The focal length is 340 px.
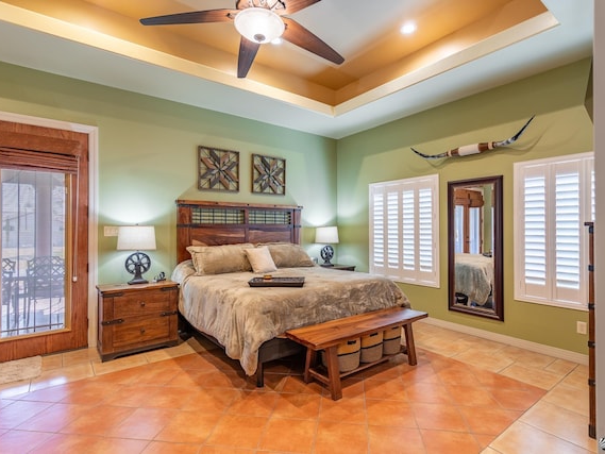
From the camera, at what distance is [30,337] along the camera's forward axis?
11.3 ft

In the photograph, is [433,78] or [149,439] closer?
[149,439]

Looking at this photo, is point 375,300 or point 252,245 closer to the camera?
point 375,300

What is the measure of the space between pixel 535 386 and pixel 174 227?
411 centimetres

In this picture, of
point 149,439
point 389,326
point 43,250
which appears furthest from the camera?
point 43,250

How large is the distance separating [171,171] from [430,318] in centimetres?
394

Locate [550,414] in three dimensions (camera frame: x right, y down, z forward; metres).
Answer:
(1.76, 1.33, 2.37)

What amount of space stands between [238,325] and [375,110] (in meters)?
3.41

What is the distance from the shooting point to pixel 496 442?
208 centimetres

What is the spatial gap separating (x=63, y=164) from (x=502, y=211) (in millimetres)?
4834

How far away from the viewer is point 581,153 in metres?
3.20

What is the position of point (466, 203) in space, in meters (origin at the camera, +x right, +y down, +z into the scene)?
(2.05, -0.29, 4.18)

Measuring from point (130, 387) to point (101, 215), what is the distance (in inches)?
77.7

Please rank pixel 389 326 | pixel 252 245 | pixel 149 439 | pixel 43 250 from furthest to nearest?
1. pixel 252 245
2. pixel 43 250
3. pixel 389 326
4. pixel 149 439

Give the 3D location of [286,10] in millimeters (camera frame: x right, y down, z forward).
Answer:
(-119, -1630, 2532)

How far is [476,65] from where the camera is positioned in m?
3.38

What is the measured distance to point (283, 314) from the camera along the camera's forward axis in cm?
281

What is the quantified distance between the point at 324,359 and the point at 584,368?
2.46 metres

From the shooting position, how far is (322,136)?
5.87m

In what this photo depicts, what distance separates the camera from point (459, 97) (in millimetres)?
4150

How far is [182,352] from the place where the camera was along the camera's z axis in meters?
3.60

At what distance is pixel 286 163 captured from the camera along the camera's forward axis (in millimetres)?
5392

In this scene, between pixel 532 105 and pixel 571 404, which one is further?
pixel 532 105
